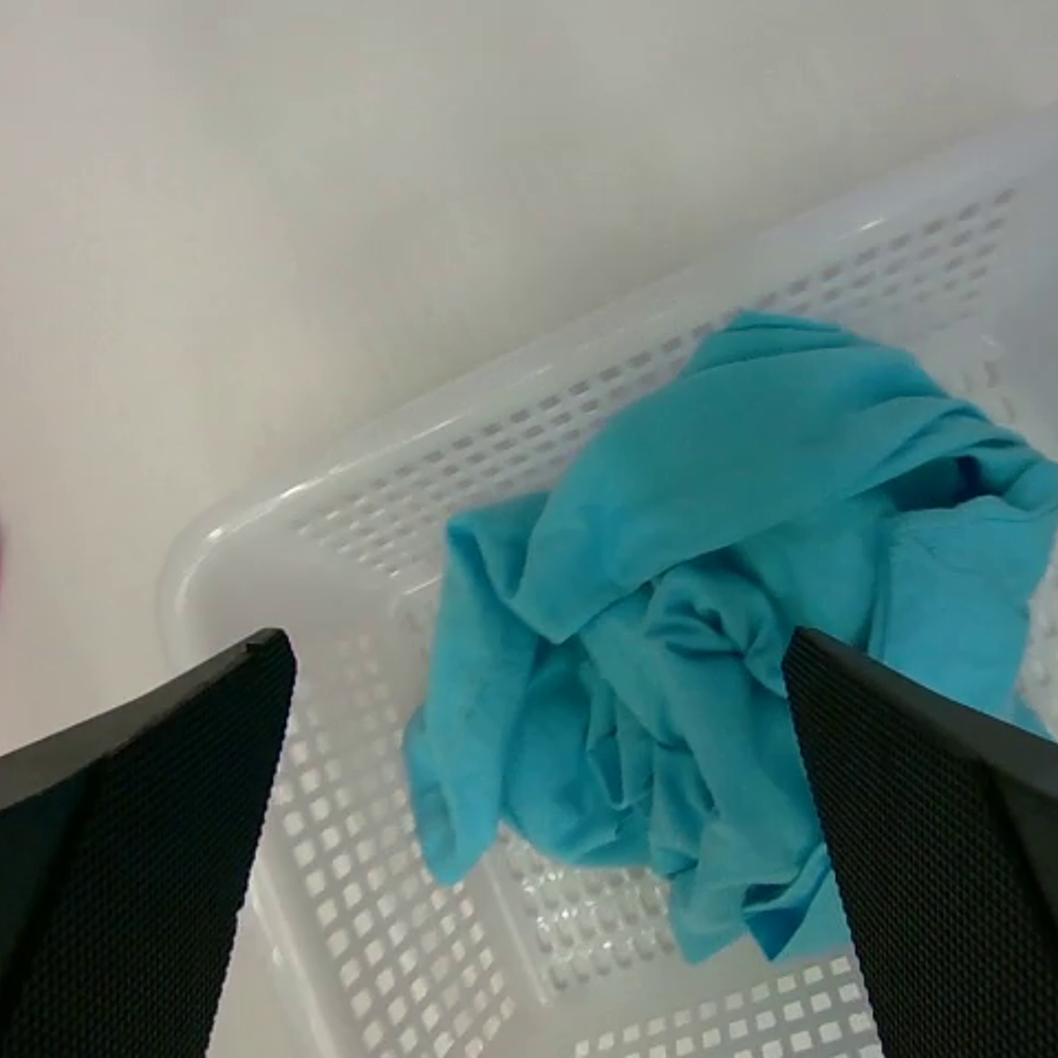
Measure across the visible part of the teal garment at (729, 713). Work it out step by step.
Physical size ~ 22.2 cm
Opposite edges: (684, 956), (804, 321)
Size in pixels = sqrt((804 - 684)**2 + (956 - 321)**2) = 646 px
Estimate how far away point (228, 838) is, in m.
0.121
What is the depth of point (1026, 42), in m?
0.333
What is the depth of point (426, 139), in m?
0.381
